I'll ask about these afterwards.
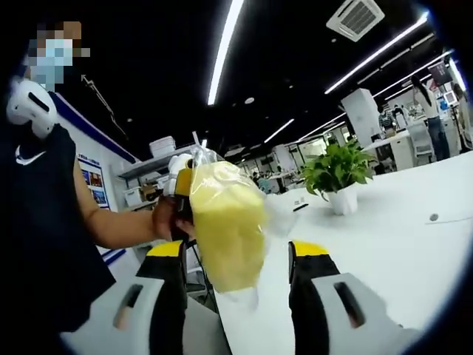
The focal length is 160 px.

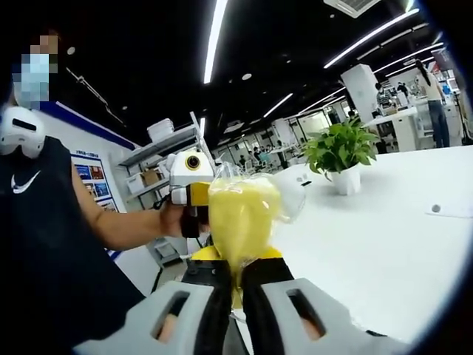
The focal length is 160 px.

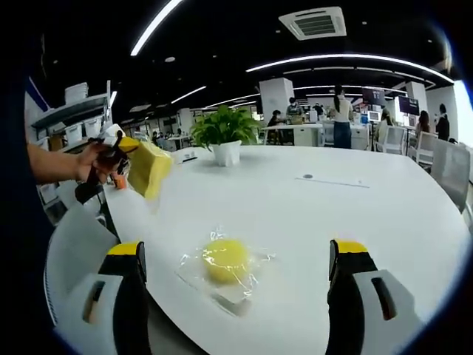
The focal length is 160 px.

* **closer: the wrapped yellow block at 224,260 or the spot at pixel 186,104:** the wrapped yellow block at 224,260
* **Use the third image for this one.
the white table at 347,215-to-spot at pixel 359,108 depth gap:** 4.38 metres
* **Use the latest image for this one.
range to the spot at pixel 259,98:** 5.74 metres
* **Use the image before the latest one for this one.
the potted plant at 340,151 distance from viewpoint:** 0.50 metres
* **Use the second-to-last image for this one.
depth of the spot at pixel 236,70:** 2.71 metres
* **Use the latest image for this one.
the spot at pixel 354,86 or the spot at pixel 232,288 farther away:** the spot at pixel 354,86
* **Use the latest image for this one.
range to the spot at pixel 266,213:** 0.39 metres
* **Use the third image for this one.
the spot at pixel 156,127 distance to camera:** 5.77 metres
